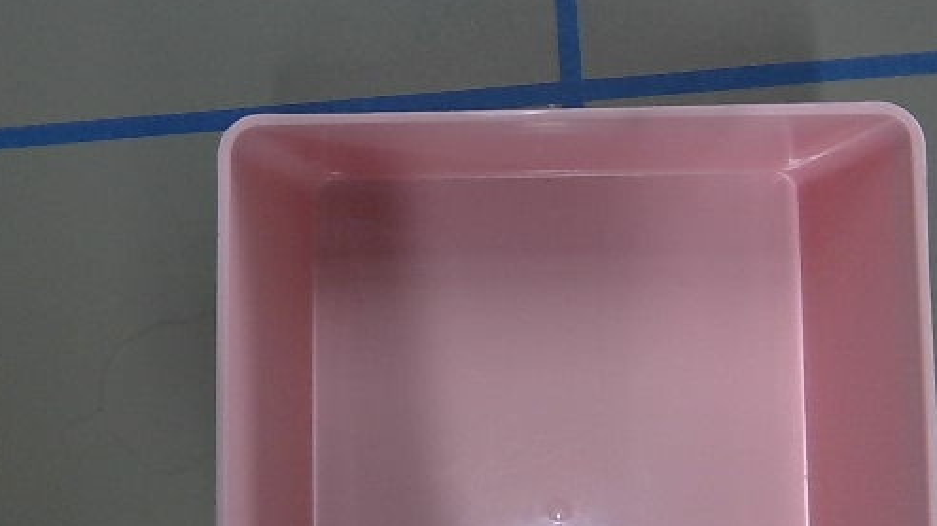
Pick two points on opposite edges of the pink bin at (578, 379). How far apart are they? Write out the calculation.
Physical size ≈ 24.5 cm
Edge pixels: (220, 395), (932, 395)
Apparent size = 932 - 220 = 712 px
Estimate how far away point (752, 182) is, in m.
0.40
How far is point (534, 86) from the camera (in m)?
0.41
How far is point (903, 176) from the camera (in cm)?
30.8
